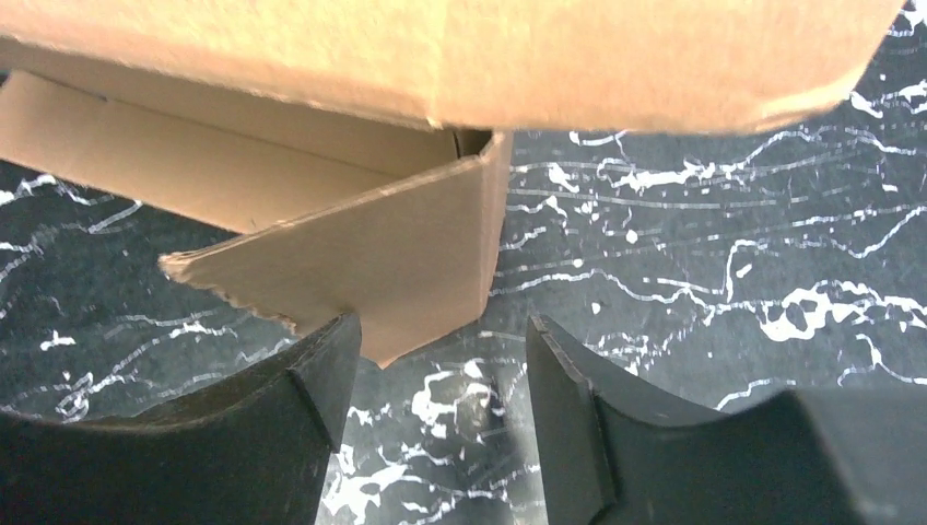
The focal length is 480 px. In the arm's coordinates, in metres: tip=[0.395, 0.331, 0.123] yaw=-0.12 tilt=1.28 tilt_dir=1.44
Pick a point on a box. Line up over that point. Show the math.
Box: pixel (301, 120)
Where the gripper would land: (441, 379)
Error right in the image: about -0.069 m
Error up in the image: about 0.116 m
Image right, in the arm's axes = (cos(yaw), sin(yaw)) = (cos(-0.12), sin(-0.12)) = (0.993, -0.120)
Image up, in the arm's axes = (-sin(yaw), cos(yaw)) = (0.120, 0.993)
Move = error right * image right + error up * image up = -0.069 * (0.993, -0.120) + 0.116 * (0.120, 0.993) = (-0.055, 0.123) m
Target = tip + move = (0.395, 0.331) + (-0.055, 0.123) = (0.340, 0.454) m
Length of the move = sqrt((-0.055)^2 + 0.123^2) = 0.135 m
Lined up to begin with (within 0.02 m)? 0.135 >= 0.02, so no
